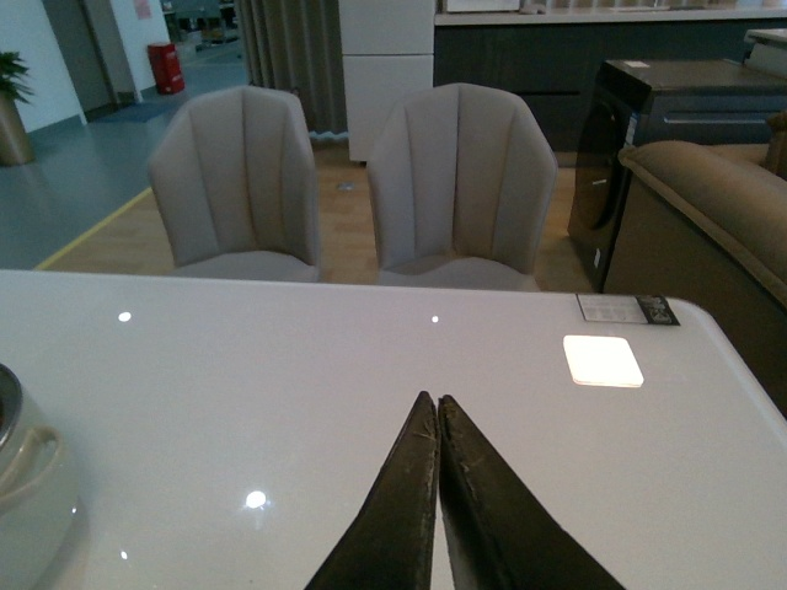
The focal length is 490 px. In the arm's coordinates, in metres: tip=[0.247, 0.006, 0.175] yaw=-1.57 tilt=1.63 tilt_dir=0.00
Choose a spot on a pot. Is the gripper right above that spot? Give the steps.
Pot: pixel (37, 461)
Spot straight below the gripper: (432, 410)
Gap right in the image: about -0.293 m
Gap up in the image: about 0.202 m, after correcting for the viewing angle (in raw pixels, the point is below the landing spot)
Image right, in the arm's axes = (cos(yaw), sin(yaw)) = (cos(-1.57), sin(-1.57)) = (0.001, -1.000)
Image up, in the arm's axes = (-sin(yaw), cos(yaw)) = (1.000, 0.001)
Move = gap right * image right + gap up * image up = -0.293 * (0.001, -1.000) + 0.202 * (1.000, 0.001) = (0.202, 0.293) m
Goal = tip + move = (0.247, 0.006) + (0.202, 0.293) = (0.449, 0.299) m
Length of the move = sqrt(0.202^2 + 0.293^2) = 0.356 m
Lined up (within 0.02 m)? 0.356 >= 0.02, so no
